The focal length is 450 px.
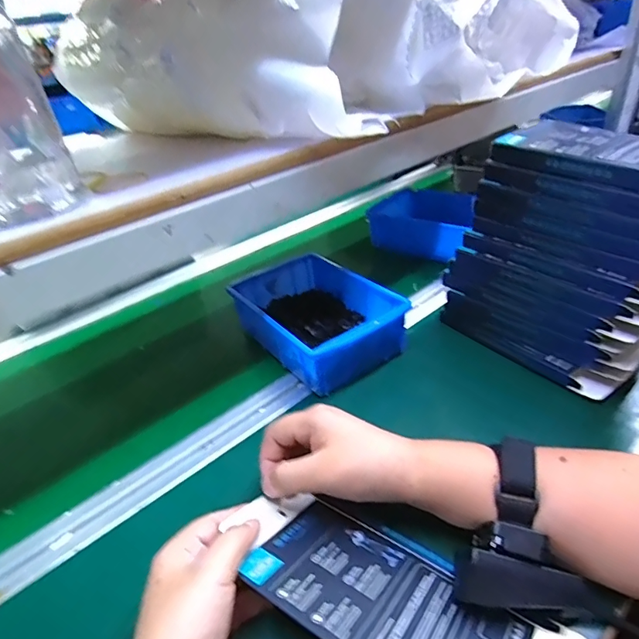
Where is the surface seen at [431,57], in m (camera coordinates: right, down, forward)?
(0.105, -0.247, 0.427)

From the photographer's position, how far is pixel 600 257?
391mm

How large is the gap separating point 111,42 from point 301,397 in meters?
0.395

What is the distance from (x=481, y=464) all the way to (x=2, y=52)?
41.1 cm

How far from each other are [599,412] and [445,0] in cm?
39.8

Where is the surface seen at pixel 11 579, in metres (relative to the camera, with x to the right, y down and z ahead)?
(-0.234, 0.198, 0.345)

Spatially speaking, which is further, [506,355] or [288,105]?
[506,355]

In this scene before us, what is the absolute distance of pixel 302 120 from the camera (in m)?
0.393

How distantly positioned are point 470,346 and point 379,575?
30.8cm

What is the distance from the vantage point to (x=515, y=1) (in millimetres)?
489

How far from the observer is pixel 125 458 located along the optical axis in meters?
0.455

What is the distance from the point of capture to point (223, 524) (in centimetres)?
31.1

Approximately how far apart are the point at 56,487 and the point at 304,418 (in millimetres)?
263

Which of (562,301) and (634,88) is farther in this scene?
(634,88)

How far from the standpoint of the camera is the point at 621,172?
35.8 centimetres

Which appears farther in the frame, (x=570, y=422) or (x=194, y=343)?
(x=194, y=343)

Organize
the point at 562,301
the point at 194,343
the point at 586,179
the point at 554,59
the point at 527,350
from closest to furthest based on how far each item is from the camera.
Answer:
the point at 586,179, the point at 562,301, the point at 527,350, the point at 554,59, the point at 194,343

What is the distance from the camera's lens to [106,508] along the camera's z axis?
39.2 centimetres

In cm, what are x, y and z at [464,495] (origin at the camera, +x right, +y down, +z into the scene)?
(9.6, 11.7, 30.1)

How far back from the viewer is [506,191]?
0.438m

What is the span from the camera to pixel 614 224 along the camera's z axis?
374mm

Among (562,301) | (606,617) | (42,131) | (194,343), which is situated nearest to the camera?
(606,617)

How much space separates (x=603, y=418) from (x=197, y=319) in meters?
0.554
